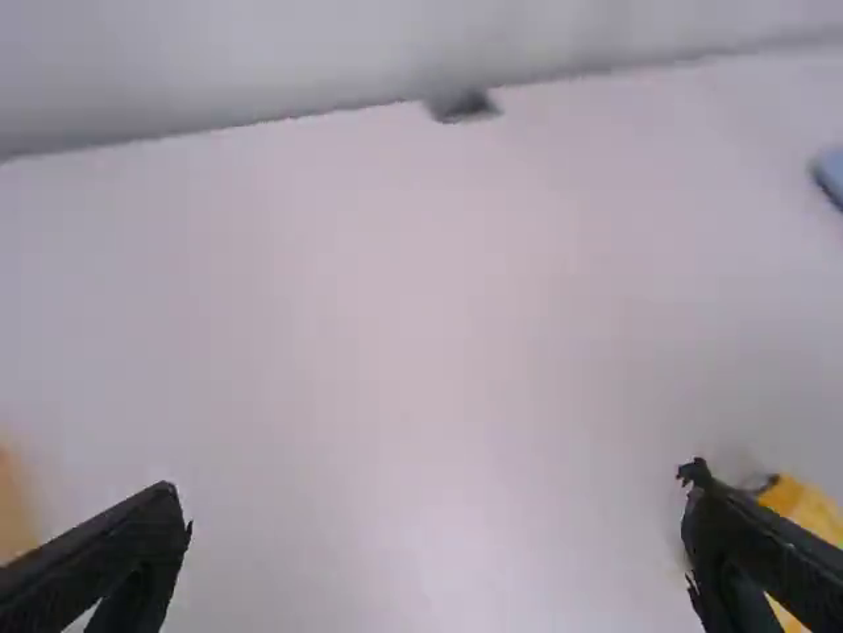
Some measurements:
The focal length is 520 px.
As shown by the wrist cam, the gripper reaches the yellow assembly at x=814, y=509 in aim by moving down.
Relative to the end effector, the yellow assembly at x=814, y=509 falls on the right.
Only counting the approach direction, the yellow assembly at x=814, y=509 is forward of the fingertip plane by 14.1 cm.
